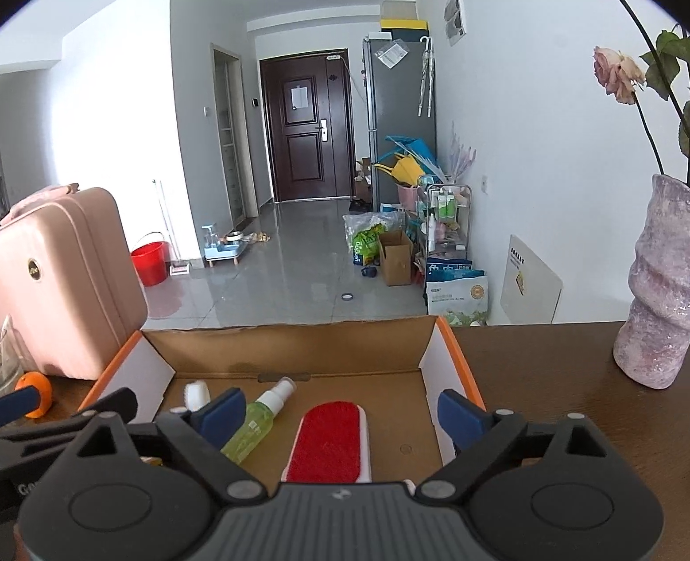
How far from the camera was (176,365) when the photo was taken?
33.9 cm

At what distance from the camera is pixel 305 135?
4177mm

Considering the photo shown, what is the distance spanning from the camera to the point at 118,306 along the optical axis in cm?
35.3

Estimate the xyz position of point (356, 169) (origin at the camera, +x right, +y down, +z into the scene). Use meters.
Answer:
(0.160, -1.518, 4.350)

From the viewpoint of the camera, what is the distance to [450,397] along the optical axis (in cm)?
11.6

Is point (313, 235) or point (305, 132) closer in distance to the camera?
point (313, 235)

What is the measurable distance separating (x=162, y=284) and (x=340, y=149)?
9.527 feet

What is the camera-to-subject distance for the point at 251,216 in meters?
3.855

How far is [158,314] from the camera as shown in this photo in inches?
82.05

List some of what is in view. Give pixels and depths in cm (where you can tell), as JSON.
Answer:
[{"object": "mauve vase", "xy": [660, 287]}, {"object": "small white jar", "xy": [196, 394], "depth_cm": 29.8}, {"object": "green spray bottle", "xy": [257, 425], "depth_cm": 25.4}, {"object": "orange-rimmed cardboard box", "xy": [297, 349], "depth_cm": 32.5}, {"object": "red lint brush", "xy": [328, 443], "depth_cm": 20.8}]

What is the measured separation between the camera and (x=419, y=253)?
2.045 metres

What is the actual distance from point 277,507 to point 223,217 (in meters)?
3.382

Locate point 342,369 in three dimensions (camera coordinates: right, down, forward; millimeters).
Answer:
(-3, 93, 335)

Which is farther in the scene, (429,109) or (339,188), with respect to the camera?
(339,188)

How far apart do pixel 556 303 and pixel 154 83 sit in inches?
113.86

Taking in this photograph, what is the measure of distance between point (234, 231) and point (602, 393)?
3489 mm

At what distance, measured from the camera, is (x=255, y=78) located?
12.059 ft

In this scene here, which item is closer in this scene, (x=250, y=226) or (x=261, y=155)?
(x=250, y=226)
